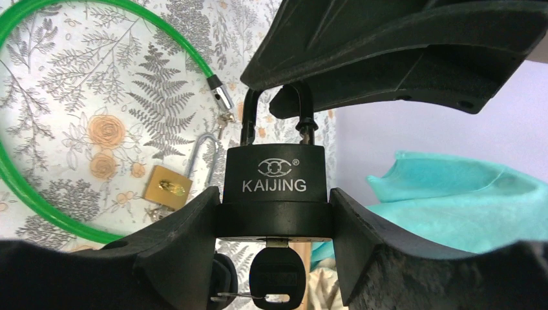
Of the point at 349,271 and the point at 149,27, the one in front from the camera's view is the point at 349,271.
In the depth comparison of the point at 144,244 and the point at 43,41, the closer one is the point at 144,244.
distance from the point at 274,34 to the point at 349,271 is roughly 113 millimetres
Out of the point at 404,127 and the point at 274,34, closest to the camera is the point at 274,34.
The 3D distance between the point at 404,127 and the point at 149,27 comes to 608 millimetres.
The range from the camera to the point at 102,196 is 311 millimetres.
